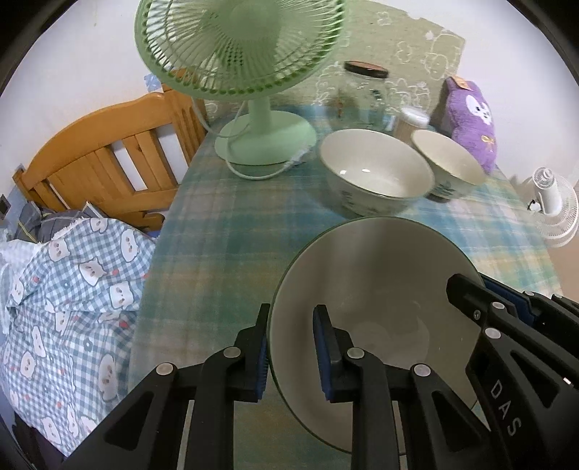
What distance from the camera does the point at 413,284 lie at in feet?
0.425

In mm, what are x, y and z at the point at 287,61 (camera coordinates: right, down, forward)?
(-5, -190, 162)

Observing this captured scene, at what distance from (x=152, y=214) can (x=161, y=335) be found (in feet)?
1.984

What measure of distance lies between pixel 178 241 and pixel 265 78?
20.2 cm

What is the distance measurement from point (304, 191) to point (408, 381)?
0.243 m

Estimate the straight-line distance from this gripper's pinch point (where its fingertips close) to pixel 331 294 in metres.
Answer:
0.026

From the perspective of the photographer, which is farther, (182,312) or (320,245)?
(182,312)

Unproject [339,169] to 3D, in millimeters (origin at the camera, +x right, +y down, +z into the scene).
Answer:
(54, -92, 233)

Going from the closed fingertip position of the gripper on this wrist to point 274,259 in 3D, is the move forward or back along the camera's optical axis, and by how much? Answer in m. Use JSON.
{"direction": "forward", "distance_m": 0.089}

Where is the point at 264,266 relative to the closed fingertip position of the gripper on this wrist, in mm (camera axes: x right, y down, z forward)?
(-26, -20, 84)

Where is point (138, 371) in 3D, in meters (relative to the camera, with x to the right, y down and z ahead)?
(-0.146, 0.114, 0.152)

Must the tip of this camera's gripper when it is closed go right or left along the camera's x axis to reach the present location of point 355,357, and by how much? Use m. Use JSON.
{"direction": "right", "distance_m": 0.023}

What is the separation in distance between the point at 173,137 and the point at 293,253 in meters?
0.440

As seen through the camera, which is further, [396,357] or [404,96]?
[404,96]

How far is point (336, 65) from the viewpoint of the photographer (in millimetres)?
315

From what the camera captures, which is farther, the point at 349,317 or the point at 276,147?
the point at 276,147

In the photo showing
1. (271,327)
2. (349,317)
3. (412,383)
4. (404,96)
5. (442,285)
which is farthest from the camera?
(404,96)

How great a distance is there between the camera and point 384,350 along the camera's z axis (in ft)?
0.453

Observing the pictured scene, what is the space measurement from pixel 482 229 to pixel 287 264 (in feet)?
0.982

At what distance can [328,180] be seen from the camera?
21.0 cm

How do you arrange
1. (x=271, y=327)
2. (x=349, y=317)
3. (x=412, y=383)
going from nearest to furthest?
(x=412, y=383) → (x=271, y=327) → (x=349, y=317)

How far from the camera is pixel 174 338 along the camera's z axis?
173 millimetres

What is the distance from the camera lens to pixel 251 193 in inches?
10.57

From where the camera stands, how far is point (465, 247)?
0.745ft

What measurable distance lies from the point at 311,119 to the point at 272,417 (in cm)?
46.0

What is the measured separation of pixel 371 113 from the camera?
0.278m

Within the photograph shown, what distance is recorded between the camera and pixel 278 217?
249 millimetres
